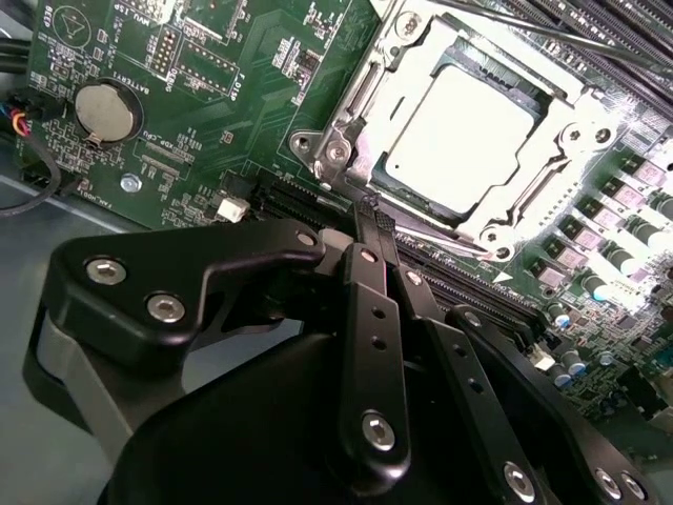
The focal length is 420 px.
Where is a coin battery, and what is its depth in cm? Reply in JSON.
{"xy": [105, 110], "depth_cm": 14.4}
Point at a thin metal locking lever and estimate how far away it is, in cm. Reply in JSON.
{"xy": [442, 239], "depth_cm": 17.0}
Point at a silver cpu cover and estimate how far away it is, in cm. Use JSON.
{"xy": [362, 99], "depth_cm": 14.0}
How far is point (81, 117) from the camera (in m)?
0.146
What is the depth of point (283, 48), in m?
0.139
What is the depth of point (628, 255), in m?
0.168
